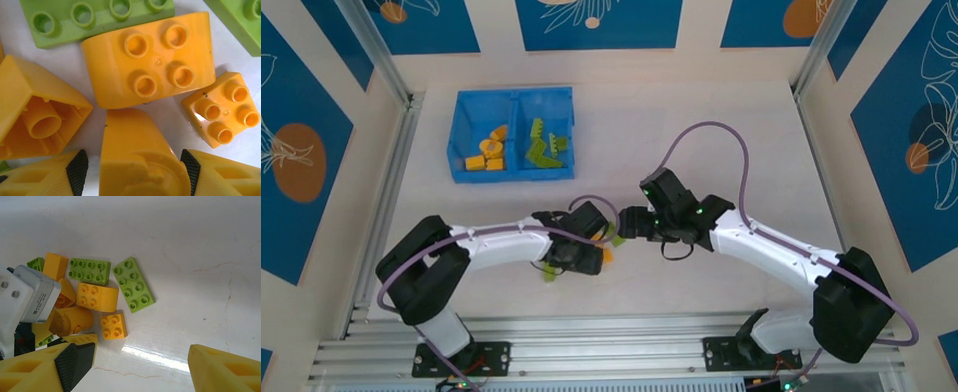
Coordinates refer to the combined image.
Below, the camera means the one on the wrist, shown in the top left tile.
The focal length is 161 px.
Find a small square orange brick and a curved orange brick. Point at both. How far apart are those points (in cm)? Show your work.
Small square orange brick: pixel (222, 110), depth: about 8.4 cm
Curved orange brick: pixel (149, 61), depth: about 6.6 cm
Difference across the image: about 4.6 cm
Depth difference = 8.4 - 6.6 = 1.8 cm
Total distance = sqrt(difference across the image^2 + depth difference^2) = sqrt(4.6^2 + 1.8^2) = 4.9 cm
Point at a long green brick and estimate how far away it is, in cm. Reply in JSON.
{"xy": [98, 16], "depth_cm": 6.8}
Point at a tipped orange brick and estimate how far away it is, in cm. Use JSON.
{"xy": [38, 118], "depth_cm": 6.2}
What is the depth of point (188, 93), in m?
0.089
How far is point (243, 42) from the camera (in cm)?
8.4
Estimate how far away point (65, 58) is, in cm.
7.9
